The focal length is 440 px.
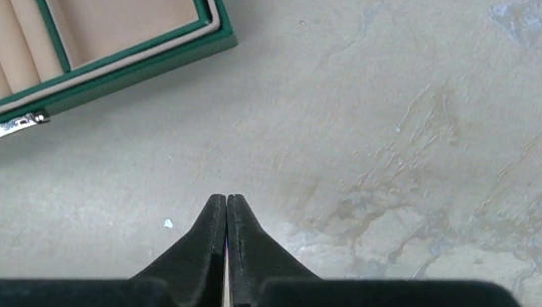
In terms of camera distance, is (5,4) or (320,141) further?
(320,141)

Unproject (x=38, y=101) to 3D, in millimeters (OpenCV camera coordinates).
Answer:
(-105, -24, 188)

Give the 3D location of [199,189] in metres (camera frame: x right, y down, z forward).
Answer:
(-0.043, 0.021, 0.256)

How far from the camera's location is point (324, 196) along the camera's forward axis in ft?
0.85

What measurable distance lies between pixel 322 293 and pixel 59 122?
250 millimetres

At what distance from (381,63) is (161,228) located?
159mm

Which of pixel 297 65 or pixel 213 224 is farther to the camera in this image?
pixel 297 65

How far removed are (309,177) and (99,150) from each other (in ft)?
0.41

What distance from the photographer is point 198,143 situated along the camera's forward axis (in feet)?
0.83

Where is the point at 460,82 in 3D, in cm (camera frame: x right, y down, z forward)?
(10.4, -4.0, 25.3)

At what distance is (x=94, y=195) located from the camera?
9.97 inches

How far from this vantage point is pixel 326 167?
10.12 inches

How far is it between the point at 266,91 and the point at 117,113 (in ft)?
0.29

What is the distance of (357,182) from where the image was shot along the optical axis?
25.9 cm

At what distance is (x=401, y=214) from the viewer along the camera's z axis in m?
0.26

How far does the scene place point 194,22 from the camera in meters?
0.18

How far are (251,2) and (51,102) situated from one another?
11.9 centimetres

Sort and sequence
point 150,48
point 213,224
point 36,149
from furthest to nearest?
point 36,149
point 150,48
point 213,224

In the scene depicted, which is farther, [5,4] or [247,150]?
[247,150]

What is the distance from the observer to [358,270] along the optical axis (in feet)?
0.88

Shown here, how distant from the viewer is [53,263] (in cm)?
25.8

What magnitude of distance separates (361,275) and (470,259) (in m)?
0.06

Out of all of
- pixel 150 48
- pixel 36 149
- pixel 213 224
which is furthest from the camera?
pixel 36 149
